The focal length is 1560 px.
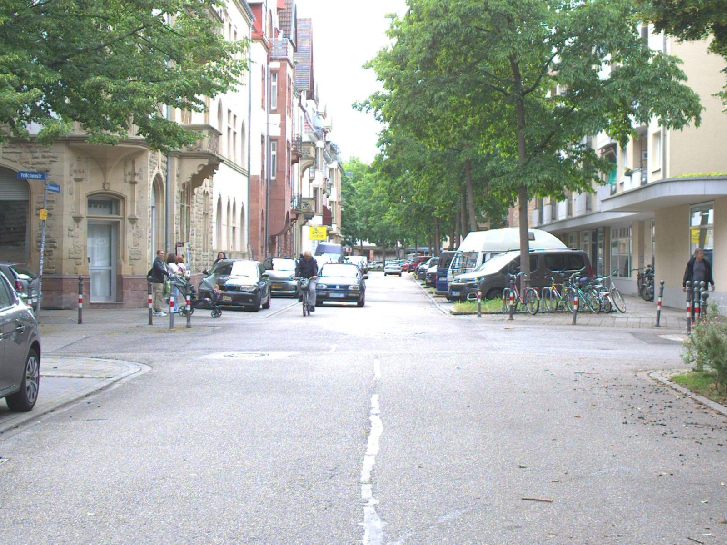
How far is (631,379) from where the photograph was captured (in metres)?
18.8

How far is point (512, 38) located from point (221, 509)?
109 feet

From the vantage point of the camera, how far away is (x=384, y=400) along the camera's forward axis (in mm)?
16023

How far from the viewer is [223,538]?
27.4 feet

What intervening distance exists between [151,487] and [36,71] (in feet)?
70.4

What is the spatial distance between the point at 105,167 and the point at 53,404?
26.5 metres

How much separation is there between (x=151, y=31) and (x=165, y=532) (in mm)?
26319

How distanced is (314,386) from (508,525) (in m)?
9.09

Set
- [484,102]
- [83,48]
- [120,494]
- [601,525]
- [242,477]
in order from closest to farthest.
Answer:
[601,525] < [120,494] < [242,477] < [83,48] < [484,102]

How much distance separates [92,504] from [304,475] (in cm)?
167

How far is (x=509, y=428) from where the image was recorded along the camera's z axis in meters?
13.4

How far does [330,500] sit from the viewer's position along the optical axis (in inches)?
378

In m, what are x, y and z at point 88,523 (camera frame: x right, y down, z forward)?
(-1.58, 1.43, 8.91)

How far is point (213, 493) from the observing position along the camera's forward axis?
10002 mm

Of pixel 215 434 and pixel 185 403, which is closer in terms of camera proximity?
pixel 215 434

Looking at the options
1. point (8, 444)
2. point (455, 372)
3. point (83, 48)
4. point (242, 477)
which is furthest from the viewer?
point (83, 48)

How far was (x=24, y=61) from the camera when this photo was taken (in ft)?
99.1

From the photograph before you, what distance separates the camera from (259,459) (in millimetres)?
11639

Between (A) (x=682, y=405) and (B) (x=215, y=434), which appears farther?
(A) (x=682, y=405)

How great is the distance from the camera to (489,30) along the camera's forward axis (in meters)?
46.5

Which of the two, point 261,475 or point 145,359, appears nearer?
point 261,475

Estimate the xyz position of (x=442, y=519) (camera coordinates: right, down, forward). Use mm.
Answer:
(451, 1391, 8838)

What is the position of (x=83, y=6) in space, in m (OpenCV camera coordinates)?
(-5.50, -5.20, 30.48)
